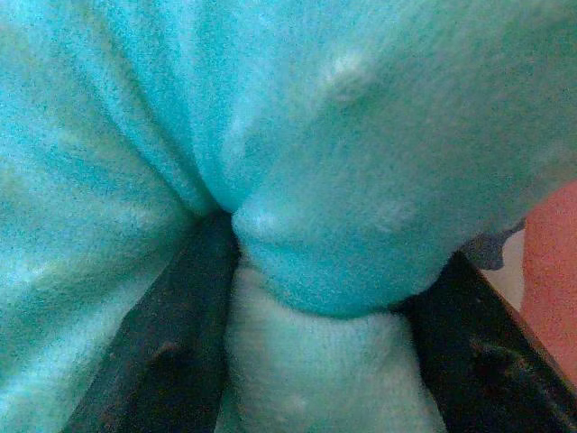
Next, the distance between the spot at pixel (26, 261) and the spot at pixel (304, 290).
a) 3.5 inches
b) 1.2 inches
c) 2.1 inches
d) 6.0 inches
c
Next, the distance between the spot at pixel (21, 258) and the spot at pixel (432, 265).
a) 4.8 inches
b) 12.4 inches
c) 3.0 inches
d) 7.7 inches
c
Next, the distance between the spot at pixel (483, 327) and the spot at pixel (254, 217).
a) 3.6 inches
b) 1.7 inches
b
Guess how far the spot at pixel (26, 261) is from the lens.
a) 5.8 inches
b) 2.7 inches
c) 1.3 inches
b
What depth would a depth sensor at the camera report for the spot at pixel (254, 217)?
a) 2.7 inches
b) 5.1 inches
a
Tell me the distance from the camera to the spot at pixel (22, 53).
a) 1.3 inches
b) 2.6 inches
b
